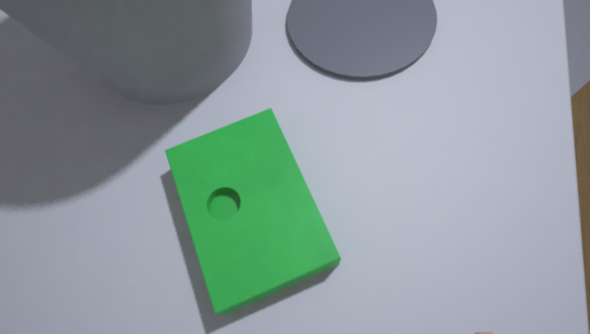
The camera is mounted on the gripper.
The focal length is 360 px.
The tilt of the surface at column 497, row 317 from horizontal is 0 deg.
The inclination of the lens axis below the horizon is 67 deg.
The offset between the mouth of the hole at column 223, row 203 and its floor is 0.6 centimeters.
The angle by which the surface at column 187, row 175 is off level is 0 deg.
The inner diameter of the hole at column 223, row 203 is 1.6 centimeters.
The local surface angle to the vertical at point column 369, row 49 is 90 deg.
